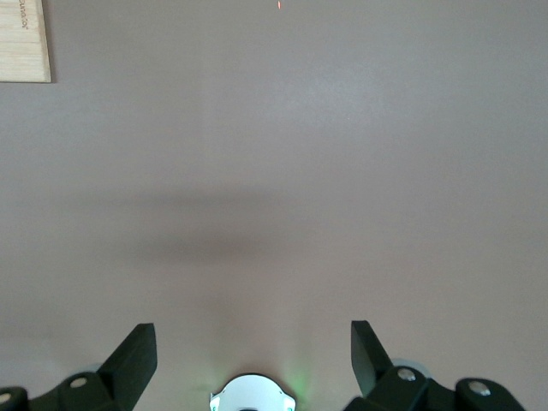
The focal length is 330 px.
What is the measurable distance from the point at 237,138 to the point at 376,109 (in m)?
0.261

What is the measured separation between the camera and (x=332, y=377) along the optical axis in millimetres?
730

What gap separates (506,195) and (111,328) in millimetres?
855

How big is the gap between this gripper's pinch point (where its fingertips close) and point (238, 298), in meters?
0.549

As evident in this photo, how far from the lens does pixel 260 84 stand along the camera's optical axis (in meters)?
0.599

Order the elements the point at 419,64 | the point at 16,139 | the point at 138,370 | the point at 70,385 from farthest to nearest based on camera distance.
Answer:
the point at 16,139 > the point at 419,64 > the point at 138,370 > the point at 70,385

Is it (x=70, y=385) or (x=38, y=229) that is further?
(x=38, y=229)

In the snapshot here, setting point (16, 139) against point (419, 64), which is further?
point (16, 139)

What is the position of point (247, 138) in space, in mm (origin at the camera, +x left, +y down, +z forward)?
(53, -128, 620)

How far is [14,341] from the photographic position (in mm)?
724

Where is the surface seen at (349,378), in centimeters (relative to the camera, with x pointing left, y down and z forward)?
(-16.3, 38.0, 73.0)

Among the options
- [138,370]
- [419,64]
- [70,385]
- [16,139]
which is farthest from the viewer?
[16,139]

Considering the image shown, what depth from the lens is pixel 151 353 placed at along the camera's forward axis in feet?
0.476

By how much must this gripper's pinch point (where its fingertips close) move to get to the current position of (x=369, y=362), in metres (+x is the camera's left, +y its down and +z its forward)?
(-0.044, -0.004, -0.046)

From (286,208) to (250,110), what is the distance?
197 mm

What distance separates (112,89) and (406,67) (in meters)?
0.534

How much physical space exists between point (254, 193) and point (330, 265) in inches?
8.31

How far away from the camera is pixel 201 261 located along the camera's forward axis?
676 mm

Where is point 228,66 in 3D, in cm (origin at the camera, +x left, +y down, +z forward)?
(8.6, -25.2, 59.3)

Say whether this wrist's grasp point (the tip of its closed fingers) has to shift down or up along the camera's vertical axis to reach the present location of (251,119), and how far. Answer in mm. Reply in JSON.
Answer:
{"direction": "up", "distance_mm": 221}

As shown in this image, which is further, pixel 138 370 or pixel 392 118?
pixel 392 118

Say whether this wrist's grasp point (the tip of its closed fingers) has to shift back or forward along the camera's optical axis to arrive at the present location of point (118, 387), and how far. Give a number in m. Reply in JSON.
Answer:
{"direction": "back", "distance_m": 0.049}

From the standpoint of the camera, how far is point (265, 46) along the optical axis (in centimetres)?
58.5

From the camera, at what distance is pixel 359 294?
68.5 centimetres

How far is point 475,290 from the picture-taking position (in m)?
0.678

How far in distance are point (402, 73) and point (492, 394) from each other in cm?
60.1

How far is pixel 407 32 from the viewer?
575 mm
